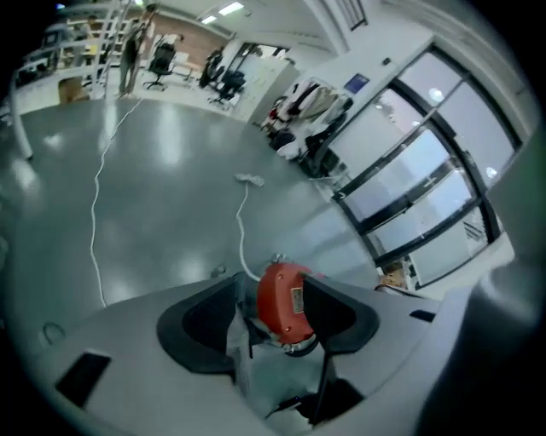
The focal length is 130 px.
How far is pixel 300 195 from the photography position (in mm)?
1649

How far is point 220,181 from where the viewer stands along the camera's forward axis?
955mm

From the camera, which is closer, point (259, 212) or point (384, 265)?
point (259, 212)

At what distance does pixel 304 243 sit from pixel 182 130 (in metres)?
1.65

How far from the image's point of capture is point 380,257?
2089 millimetres

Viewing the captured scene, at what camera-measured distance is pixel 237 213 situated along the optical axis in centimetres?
88.6

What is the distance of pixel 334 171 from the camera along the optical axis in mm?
2617

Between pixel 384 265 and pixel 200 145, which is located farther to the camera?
pixel 384 265

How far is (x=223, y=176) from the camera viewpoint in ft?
3.30

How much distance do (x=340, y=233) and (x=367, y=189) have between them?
113.6cm

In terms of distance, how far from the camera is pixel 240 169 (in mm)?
1198

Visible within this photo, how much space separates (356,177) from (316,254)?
188.4cm

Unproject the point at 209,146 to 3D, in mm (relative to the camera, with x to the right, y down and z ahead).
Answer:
(-631, -701, 1121)

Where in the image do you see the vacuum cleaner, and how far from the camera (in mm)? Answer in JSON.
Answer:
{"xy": [281, 302], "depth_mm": 248}

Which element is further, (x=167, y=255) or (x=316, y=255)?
(x=316, y=255)

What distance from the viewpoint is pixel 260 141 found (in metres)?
1.96

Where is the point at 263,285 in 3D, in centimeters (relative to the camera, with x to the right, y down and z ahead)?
(-2.4, 17.0, 29.3)

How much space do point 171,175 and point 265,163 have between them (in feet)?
3.66
